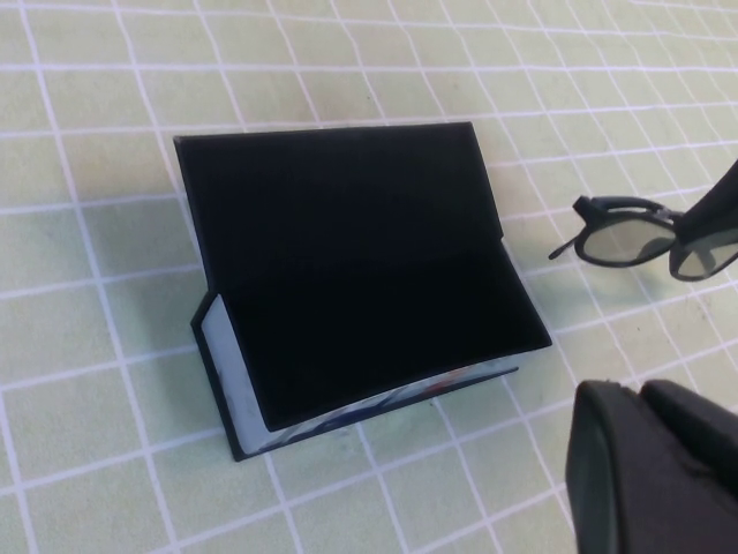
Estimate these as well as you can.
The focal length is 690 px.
What's the spatial distance between the spot at pixel x=699, y=389 and the spot at pixel x=243, y=476 in meters? Answer: approximately 0.296 m
Does the spot at pixel x=699, y=389 appear deeper in the image than the spot at pixel x=264, y=493? Answer yes or no. Answer: yes
Please report the distance between the lens and the spot at pixel x=243, y=476. In meters, please. Answer: approximately 0.298 m
